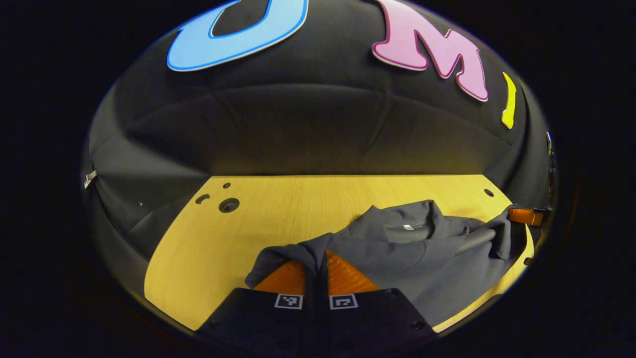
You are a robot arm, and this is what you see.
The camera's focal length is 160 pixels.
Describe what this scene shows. A fisheye view shows a dark garment lying on a light wooden table, with a gripper that has orange fingers at one end of it. Behind the table is a black fabric backdrop decorated with large colourful letters. Another orange-tipped object is at the right edge of the table.
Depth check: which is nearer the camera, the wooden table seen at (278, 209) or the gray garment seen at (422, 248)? the gray garment
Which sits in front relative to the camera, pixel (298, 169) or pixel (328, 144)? pixel (328, 144)
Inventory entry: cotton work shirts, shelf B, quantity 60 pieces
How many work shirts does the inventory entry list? The entry lists 60 pieces.
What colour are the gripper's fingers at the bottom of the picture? Orange.
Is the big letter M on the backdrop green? No, the letter M is pink.
